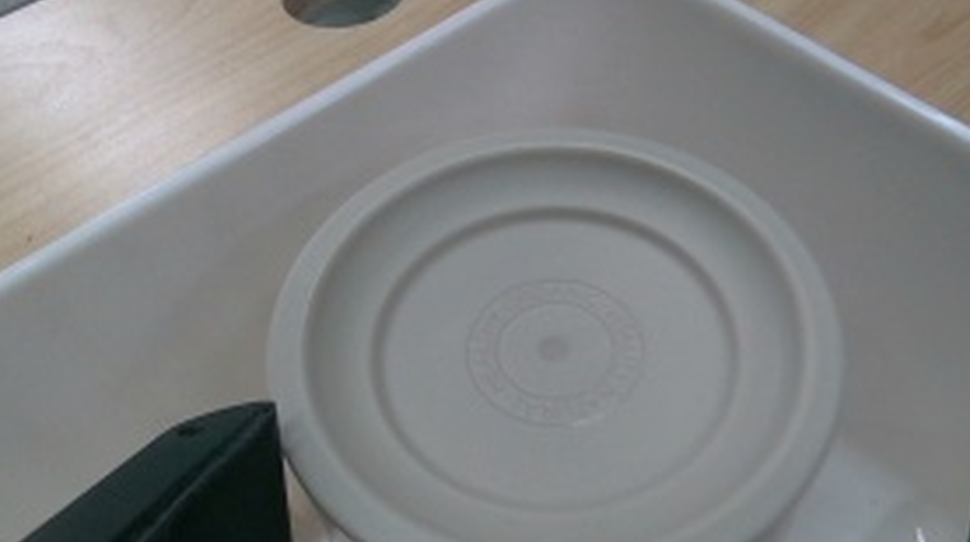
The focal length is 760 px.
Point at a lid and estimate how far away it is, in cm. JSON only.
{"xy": [555, 354], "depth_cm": 10.8}
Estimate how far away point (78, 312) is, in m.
0.116
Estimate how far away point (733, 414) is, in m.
0.101
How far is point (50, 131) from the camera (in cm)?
26.4
